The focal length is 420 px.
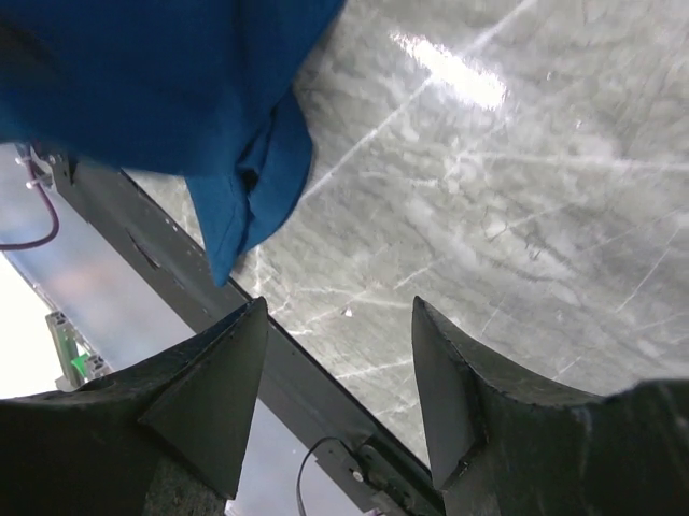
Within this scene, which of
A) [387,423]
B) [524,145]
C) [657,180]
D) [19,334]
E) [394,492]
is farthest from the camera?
[19,334]

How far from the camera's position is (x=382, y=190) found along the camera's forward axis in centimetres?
22.9

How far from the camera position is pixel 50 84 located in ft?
0.497

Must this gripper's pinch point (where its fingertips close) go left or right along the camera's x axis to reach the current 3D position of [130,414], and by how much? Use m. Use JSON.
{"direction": "left", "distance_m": 0.026}

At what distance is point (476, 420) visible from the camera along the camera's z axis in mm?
69

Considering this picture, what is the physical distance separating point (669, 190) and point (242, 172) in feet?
0.716

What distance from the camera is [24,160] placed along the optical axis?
536 millimetres

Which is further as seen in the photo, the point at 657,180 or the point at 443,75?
the point at 443,75

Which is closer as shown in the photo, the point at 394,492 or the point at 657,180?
the point at 657,180

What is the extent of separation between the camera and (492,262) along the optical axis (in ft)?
0.683

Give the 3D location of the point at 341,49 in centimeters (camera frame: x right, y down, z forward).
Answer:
(-0.5, -10.1, 20.6)

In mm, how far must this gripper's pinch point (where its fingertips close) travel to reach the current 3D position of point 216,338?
53

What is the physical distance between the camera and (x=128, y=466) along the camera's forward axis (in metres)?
0.060

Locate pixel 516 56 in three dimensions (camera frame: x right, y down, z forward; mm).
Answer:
(63, -77, 163)

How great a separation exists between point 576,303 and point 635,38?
108 millimetres

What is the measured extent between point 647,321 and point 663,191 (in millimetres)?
57

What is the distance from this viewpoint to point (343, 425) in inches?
13.97

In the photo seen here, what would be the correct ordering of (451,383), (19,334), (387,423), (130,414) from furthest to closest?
(19,334), (387,423), (451,383), (130,414)

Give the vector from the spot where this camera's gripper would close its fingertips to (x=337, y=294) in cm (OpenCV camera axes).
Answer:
(-0.5, 0.8, 13.9)

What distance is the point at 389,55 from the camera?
7.59 inches

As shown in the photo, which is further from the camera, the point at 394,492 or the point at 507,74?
the point at 394,492

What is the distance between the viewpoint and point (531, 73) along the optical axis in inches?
6.38

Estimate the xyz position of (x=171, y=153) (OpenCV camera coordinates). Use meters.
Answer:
(-0.088, -0.050, 0.204)

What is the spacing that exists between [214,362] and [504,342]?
0.173 metres

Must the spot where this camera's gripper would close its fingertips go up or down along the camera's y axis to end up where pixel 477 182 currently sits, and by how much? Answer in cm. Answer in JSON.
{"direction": "up", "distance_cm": 5.2}

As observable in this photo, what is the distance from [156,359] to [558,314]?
0.177 meters
